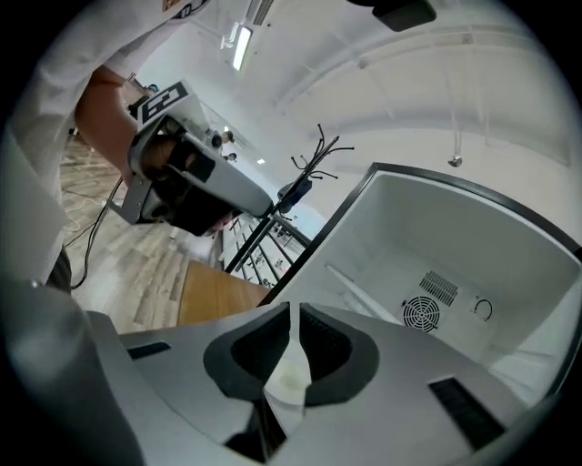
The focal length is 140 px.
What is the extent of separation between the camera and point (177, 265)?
1.186 m

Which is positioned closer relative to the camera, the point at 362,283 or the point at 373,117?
the point at 362,283

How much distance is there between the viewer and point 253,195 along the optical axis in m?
0.116

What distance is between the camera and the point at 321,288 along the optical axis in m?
0.242

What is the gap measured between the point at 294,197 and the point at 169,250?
4.936 ft

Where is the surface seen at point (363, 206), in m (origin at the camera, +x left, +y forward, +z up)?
(-0.124, 0.216, 0.044)

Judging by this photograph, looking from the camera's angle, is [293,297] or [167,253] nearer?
[293,297]

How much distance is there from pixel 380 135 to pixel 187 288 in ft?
13.685

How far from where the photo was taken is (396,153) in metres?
2.660

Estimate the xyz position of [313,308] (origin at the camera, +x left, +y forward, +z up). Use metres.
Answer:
(-0.016, 0.090, -0.055)

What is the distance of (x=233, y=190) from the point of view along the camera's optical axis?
0.353 feet

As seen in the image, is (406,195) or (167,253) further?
(167,253)

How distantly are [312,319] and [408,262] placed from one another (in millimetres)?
324

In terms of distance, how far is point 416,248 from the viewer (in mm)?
254

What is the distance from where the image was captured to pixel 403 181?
0.188 meters

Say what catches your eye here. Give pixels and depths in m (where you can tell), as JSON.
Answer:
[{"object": "round fan vent", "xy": [421, 313]}, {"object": "black railing", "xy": [250, 242], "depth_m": 0.845}, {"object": "coat stand", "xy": [313, 160]}]

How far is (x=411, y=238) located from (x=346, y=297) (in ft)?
0.667

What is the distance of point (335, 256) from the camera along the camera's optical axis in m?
0.227
